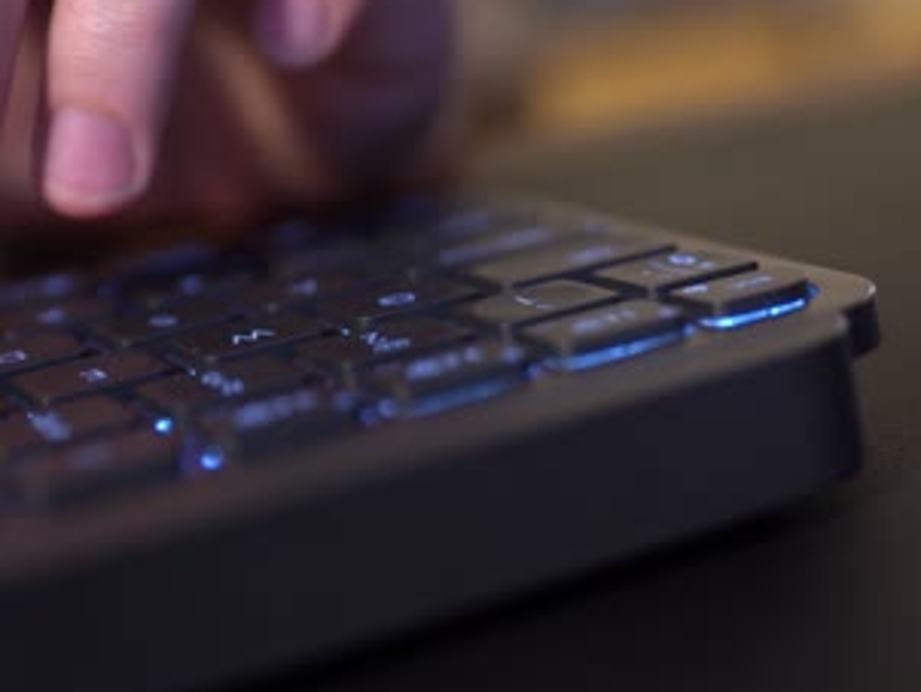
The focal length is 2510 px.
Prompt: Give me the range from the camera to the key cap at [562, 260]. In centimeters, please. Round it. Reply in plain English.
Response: The key cap at [562, 260] lies at roughly 32 cm from the camera.

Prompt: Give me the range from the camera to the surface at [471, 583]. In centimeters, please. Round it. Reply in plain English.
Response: The surface at [471, 583] lies at roughly 26 cm from the camera.

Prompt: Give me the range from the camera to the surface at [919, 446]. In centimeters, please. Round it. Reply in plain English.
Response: The surface at [919, 446] lies at roughly 29 cm from the camera.

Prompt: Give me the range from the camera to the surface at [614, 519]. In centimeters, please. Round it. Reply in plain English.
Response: The surface at [614, 519] lies at roughly 26 cm from the camera.

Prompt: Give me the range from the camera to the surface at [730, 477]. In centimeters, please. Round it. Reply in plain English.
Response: The surface at [730, 477] lies at roughly 27 cm from the camera.

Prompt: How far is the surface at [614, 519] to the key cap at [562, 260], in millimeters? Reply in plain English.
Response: The real-world distance between the surface at [614, 519] and the key cap at [562, 260] is approximately 70 mm.

